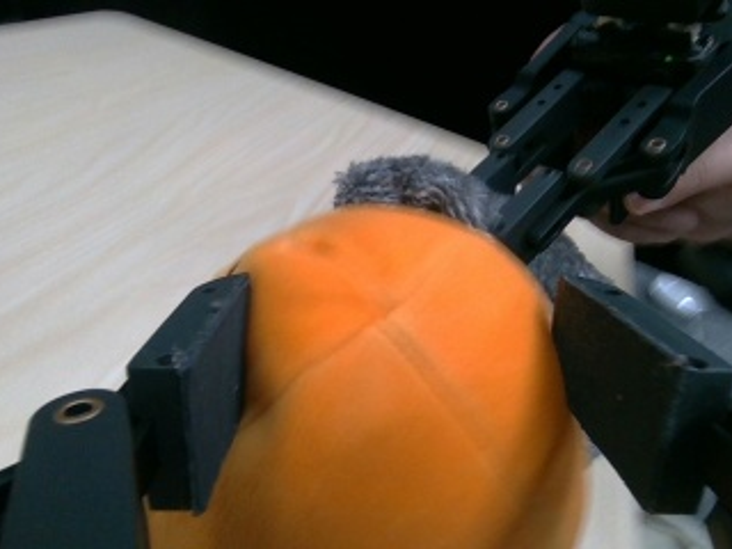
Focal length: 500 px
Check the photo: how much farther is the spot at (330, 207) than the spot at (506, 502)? 262 mm
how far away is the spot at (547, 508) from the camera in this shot 87 mm
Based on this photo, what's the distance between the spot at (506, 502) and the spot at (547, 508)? 10 mm
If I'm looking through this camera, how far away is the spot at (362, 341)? 87 mm
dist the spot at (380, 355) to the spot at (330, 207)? 268 mm
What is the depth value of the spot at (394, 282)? 94 mm
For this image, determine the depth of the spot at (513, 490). 84 mm
